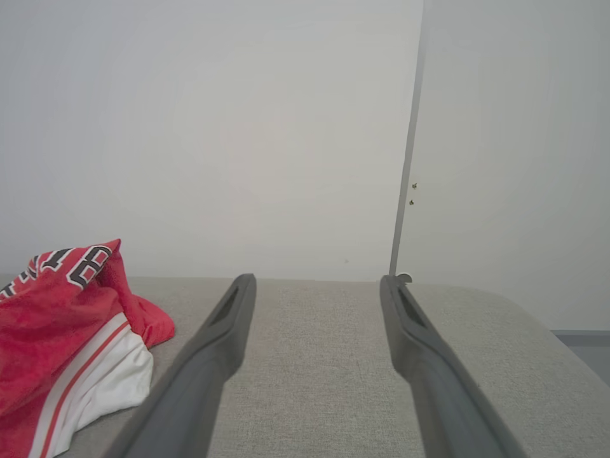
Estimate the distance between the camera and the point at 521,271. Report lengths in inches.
29.5 inches
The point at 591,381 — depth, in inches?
11.9 inches
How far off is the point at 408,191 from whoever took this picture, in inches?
27.7 inches
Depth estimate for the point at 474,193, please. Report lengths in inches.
27.4 inches
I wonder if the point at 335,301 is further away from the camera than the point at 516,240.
no
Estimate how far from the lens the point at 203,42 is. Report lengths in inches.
22.2 inches
